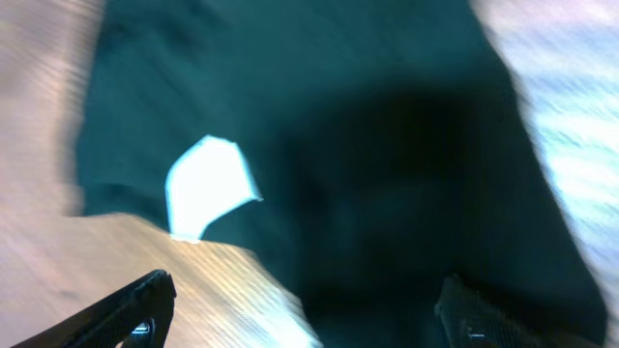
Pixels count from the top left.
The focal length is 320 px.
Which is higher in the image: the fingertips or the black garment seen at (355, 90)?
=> the black garment seen at (355, 90)
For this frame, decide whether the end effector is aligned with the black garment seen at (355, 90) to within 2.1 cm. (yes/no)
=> no
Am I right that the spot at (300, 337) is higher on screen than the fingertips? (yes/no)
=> no
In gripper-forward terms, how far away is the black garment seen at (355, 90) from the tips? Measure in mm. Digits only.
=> 71
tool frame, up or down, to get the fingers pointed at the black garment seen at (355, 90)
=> up
